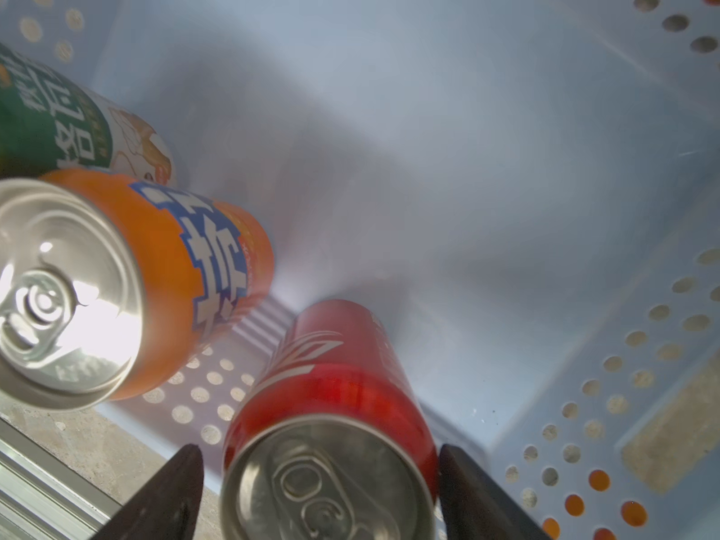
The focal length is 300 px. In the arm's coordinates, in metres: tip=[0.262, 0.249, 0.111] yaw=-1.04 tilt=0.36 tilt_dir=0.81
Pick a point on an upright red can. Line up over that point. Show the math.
Upright red can: at (335, 388)
Where the gripper would land: (321, 460)
Offset right in the picture ~ 0.005 m
Offset up in the picture ~ 0.027 m
Picture right, in the arm's axes = (cos(yaw), sin(yaw)) = (cos(-1.04), sin(-1.04)) = (0.506, -0.862)
Picture up, in the arm's axes = (-sin(yaw), cos(yaw)) = (0.862, 0.506)
Move = offset right * picture right + offset up * picture up = 0.005 * (0.506, -0.862) + 0.027 * (0.862, 0.506) = (0.026, 0.009) m
New position = tip + move = (0.262, 0.249) + (0.026, 0.009) = (0.288, 0.258) m
Distance to move = sqrt(0.026**2 + 0.009**2) = 0.028 m
Lined up before the move (within 0.02 m)? 0.028 >= 0.02, so no
